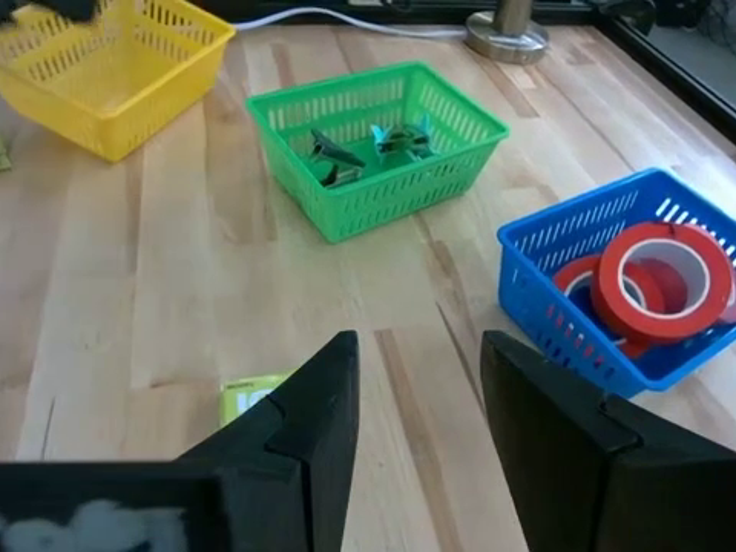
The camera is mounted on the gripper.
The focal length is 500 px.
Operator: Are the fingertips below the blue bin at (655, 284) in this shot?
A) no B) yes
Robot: B)
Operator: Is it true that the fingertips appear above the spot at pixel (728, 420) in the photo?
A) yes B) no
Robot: A)
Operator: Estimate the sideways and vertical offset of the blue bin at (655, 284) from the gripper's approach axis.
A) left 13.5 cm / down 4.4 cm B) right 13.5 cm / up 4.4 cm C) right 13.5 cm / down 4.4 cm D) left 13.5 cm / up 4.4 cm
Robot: C)
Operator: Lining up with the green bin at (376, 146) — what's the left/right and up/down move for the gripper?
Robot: left 1.8 cm / up 1.3 cm
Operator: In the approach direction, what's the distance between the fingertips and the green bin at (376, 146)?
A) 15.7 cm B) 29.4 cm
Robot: B)
